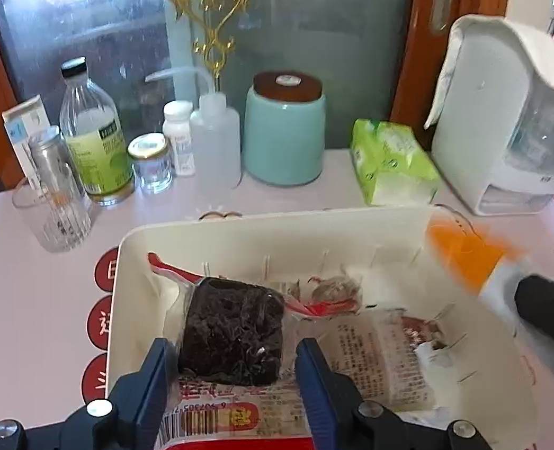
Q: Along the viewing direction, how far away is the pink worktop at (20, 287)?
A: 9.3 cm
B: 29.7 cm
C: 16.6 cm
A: B
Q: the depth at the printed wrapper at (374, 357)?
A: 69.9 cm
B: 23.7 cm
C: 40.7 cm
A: B
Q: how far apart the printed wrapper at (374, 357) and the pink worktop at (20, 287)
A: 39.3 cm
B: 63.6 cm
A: A
